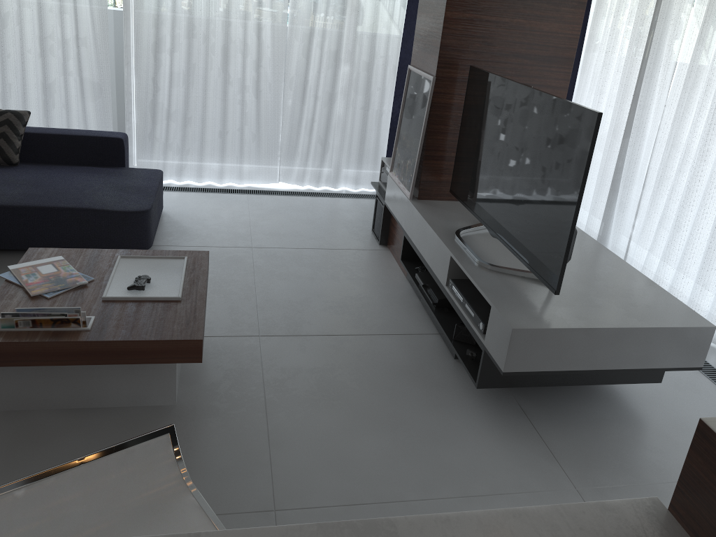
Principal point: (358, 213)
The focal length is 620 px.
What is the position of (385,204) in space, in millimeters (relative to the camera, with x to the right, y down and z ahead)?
(181, -58, 4043)

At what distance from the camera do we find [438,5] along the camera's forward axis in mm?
3311

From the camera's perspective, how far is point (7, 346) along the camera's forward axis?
2.12 m

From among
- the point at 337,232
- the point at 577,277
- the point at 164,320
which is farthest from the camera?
the point at 337,232

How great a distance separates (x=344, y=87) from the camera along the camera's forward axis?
4.96 metres

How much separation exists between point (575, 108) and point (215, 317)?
1932mm

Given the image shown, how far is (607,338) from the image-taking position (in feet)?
7.70

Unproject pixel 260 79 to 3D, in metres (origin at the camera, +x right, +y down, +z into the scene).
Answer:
(-0.75, -1.03, 4.77)

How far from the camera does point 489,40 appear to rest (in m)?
3.31

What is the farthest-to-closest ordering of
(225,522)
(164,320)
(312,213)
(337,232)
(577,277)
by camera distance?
(312,213), (337,232), (577,277), (164,320), (225,522)

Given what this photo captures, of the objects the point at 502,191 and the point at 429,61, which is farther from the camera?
the point at 429,61

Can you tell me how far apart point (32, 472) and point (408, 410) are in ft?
4.52

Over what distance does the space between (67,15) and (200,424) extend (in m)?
3.42

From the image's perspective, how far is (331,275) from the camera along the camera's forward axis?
3.67 m

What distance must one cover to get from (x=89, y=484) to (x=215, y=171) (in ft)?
13.1

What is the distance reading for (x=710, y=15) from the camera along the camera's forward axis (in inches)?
132

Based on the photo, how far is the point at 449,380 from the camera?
2.77m

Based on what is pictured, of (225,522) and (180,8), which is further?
(180,8)

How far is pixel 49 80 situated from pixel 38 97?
0.18 m

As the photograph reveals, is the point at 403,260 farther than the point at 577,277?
Yes

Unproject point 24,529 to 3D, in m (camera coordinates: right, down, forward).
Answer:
(-0.59, 0.56, 1.08)

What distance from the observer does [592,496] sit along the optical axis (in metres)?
2.19

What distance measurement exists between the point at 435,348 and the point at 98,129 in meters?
3.23
